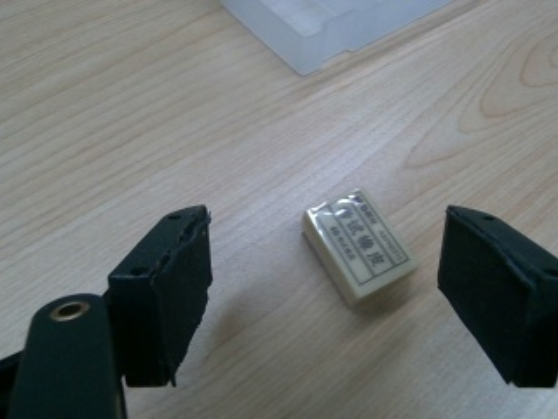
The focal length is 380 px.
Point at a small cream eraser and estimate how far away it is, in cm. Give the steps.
Pixel: (367, 259)
Edges: (331, 201), (384, 286)
Apparent size = √((384 - 331)² + (286 - 201)²) = 100 px
Actual size ≈ 3.1 cm
Distance from the camera = focal length × actual size / apparent size = 380 × 3.1 / 100 = 11.8 cm
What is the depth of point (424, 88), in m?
0.166
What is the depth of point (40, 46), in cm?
17.6
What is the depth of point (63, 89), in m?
0.163
